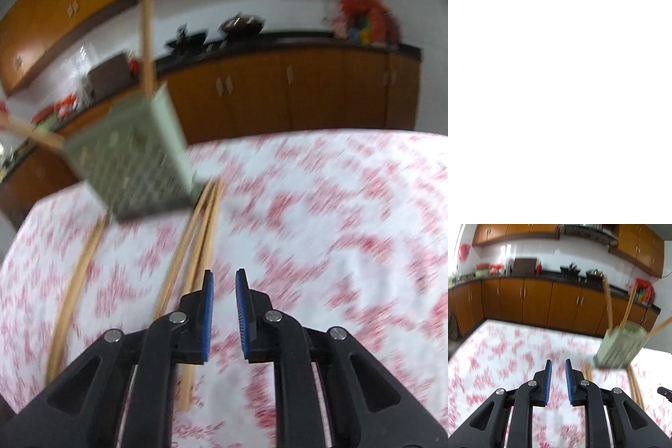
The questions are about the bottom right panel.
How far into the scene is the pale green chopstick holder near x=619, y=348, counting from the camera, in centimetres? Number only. 24.3
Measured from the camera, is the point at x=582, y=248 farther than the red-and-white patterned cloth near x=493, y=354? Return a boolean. true
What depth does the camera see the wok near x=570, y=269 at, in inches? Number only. 48.2
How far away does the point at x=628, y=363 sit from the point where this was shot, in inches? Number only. 11.4
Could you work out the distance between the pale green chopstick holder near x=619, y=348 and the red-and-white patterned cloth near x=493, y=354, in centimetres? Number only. 34.8
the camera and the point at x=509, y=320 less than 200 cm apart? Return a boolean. true
